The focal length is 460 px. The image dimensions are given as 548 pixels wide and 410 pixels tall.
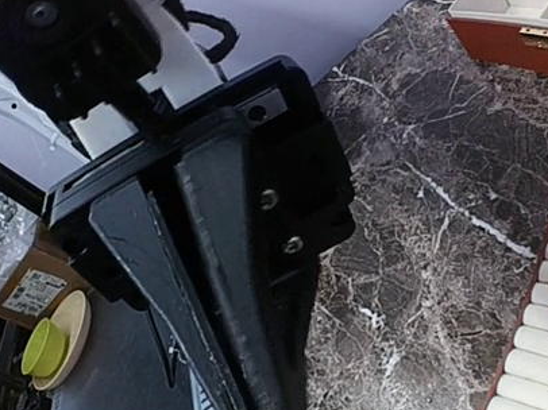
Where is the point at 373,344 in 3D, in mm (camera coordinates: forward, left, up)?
(341, -77, -107)

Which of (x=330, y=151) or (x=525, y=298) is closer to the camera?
(x=330, y=151)

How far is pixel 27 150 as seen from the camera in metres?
0.651

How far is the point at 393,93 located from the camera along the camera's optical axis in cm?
50.1

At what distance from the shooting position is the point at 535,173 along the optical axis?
1.039 feet

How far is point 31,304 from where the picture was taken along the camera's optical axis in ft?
2.595

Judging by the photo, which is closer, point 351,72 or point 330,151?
point 330,151

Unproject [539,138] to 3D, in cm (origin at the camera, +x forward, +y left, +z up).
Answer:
(33.0, -21.4, 5.5)

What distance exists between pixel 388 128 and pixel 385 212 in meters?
0.109

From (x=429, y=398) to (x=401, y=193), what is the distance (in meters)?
0.191

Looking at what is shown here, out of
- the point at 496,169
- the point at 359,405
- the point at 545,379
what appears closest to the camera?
the point at 545,379

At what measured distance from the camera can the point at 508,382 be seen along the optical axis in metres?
0.231

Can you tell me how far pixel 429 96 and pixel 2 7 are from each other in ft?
1.434

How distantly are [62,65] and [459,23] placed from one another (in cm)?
40.0

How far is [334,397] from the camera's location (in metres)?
0.338

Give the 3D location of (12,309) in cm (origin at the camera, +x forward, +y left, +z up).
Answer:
(78.1, 50.5, -20.1)

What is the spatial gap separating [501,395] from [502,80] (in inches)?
11.47

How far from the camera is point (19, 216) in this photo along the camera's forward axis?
0.798 metres

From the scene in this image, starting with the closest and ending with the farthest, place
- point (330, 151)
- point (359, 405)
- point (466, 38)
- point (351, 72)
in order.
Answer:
point (330, 151), point (359, 405), point (466, 38), point (351, 72)

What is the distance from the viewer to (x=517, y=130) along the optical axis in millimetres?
350

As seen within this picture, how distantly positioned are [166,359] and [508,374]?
396 mm

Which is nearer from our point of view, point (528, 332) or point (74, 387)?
point (528, 332)

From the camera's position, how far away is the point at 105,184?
137mm
